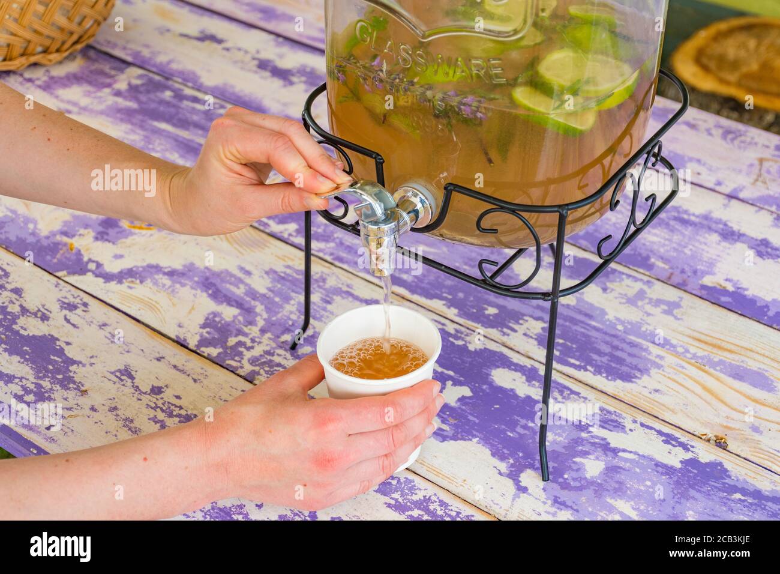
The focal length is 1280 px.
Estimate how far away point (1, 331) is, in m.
0.921
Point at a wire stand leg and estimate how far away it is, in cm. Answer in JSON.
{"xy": [551, 343], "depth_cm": 79.8}
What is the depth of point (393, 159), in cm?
79.1
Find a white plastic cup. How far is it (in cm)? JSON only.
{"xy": [376, 328], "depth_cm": 81.4}
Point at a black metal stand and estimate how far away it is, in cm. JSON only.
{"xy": [518, 210], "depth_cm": 74.0}
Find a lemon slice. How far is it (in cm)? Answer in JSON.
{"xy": [584, 72], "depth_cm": 73.0}
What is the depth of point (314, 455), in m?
0.745
